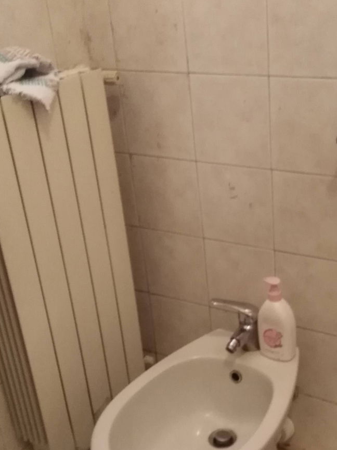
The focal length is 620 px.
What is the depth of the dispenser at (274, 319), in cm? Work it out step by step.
Opposite edges: (274, 276), (279, 361)
Physical size ~ 19.3 cm
Size in pixels = sqrt((279 - 274)**2 + (361 - 276)**2) = 85 px
Distance from the camera = focal length * physical size / size in pixels = 620 * 19.3 / 85 = 140.8 cm
